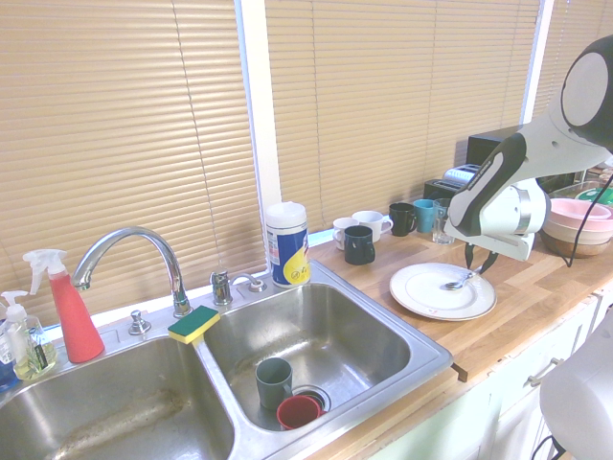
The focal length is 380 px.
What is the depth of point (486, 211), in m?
0.700
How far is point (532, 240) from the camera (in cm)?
83.4
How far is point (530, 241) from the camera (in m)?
0.827
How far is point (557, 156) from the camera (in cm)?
53.3
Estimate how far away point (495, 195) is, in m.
0.647
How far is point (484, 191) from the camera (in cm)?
64.8
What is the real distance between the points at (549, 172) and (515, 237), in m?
0.306
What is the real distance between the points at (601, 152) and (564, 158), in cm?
4.0
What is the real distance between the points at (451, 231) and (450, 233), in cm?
0.7
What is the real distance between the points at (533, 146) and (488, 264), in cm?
45.7
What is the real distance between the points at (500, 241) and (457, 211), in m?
0.222
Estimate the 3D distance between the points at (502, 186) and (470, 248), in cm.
35.9
